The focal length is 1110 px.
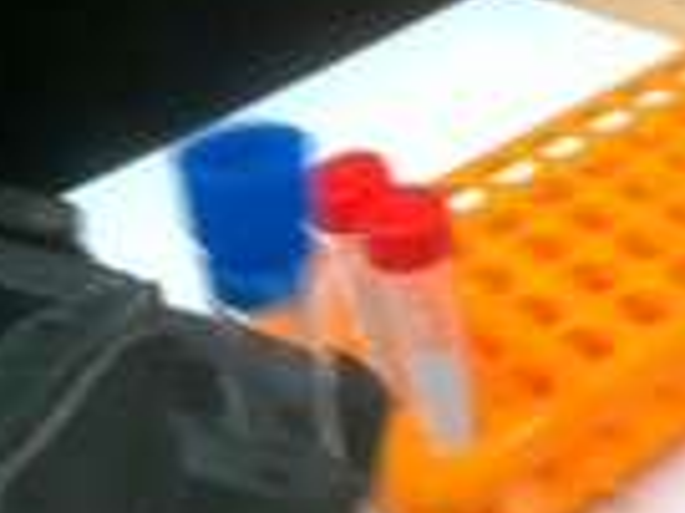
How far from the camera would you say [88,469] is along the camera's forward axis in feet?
0.262

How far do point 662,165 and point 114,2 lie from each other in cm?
84.9

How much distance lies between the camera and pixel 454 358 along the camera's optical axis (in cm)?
26.0

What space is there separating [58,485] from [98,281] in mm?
101

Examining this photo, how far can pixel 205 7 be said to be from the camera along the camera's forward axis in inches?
47.32

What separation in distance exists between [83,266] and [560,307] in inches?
6.89

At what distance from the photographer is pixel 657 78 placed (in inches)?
16.36

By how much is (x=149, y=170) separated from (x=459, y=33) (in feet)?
0.601

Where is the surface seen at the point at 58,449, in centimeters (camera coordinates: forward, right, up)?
(7.5, -1.9, -1.3)

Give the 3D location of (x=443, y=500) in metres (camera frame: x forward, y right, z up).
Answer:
(0.271, 0.026, -0.061)

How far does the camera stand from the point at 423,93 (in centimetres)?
55.2

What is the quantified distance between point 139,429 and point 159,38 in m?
1.117

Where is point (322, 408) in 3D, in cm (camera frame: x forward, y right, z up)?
(15.0, -0.2, -2.1)

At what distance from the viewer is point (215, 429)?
148 millimetres

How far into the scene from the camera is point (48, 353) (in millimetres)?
83

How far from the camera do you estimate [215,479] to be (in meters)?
0.140

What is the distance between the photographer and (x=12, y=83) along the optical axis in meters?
1.057
